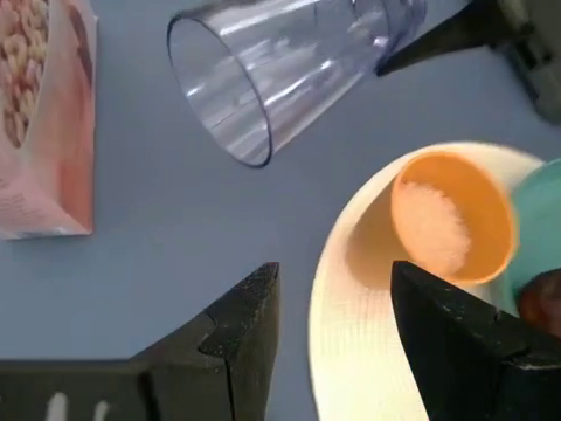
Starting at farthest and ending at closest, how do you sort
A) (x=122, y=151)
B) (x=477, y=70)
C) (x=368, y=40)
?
(x=477, y=70) → (x=122, y=151) → (x=368, y=40)

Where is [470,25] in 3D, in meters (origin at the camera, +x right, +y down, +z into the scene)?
(0.110, -0.107, 0.213)

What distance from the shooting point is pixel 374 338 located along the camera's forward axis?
28.2 centimetres

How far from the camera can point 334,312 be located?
283mm

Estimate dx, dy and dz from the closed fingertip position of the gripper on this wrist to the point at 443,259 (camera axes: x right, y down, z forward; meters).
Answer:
(0.088, 0.011, 0.126)

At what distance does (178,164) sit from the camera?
0.989 ft

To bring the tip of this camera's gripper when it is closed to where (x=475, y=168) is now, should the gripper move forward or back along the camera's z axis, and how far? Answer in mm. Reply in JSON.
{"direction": "forward", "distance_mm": 115}

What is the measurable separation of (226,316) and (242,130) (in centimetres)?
17.9

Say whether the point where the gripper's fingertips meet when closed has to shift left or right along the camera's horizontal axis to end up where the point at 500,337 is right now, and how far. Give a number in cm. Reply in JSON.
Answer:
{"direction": "right", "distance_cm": 2.1}

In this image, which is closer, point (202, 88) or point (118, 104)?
point (202, 88)

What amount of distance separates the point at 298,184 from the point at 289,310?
0.337ft

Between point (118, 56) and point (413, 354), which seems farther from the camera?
point (118, 56)

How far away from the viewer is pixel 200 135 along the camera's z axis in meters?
0.314

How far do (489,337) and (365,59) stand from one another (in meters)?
0.194

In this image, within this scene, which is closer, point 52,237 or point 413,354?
point 413,354

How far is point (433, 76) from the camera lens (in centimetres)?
38.6

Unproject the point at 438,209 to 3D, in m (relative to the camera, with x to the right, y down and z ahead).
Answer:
(0.105, 0.000, 0.245)

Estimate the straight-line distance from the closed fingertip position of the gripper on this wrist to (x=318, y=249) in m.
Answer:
0.192

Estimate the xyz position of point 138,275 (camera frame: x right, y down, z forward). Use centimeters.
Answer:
(-9.9, 4.5, 26.8)

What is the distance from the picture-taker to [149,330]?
0.258 m

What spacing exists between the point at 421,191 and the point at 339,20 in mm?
117

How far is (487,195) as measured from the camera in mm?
227

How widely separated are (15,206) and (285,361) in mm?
189

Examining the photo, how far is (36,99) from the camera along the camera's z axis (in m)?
0.185

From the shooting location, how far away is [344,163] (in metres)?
0.331

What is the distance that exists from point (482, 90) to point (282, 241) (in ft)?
0.916

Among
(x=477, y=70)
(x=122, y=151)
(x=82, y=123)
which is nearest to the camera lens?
(x=82, y=123)
